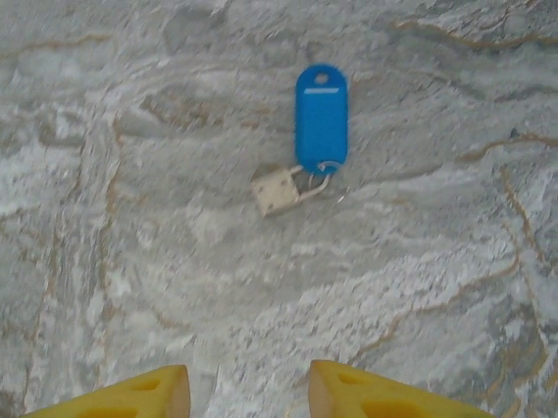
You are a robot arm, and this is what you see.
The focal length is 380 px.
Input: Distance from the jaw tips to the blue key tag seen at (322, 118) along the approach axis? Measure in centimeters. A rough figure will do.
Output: 10 cm
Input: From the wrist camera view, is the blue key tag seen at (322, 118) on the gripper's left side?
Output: no
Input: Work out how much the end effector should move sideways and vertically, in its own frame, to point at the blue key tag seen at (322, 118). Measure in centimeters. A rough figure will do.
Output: 3 cm right, 5 cm up
